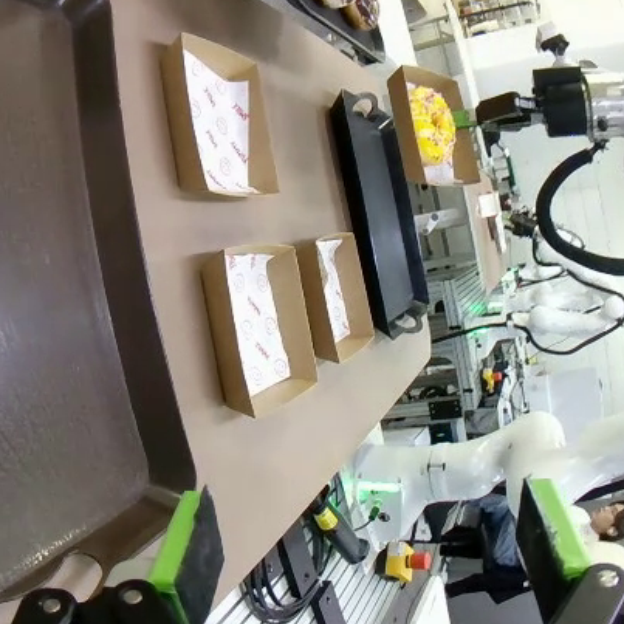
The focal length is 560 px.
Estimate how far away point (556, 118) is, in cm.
63.1
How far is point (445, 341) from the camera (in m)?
2.52
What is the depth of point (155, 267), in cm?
40.2
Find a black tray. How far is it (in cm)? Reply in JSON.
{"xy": [370, 141], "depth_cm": 93.6}
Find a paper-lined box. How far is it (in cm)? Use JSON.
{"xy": [216, 107], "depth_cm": 50.5}
